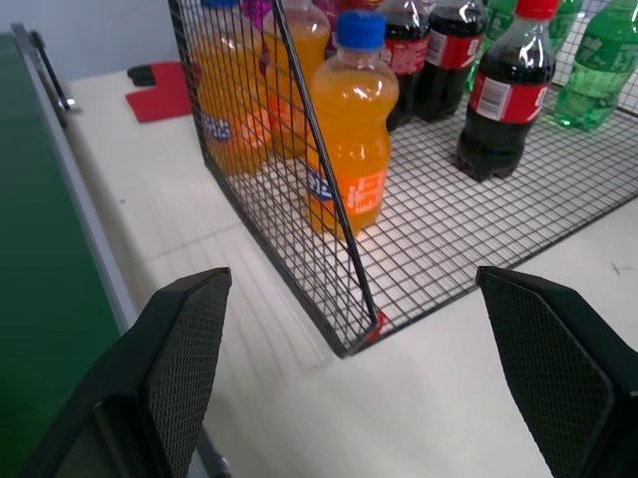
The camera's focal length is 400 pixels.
How much distance separates the camera from point <461, 29> in m? Format: JSON
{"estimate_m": 0.381}

Given 0.1 m, is the orange soda bottle at pixel <349, 130> nearer the camera than that? Format: JSON
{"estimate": false}

Is point <59, 316> at less than 0.4 m from the camera? Format: JSON
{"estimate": true}

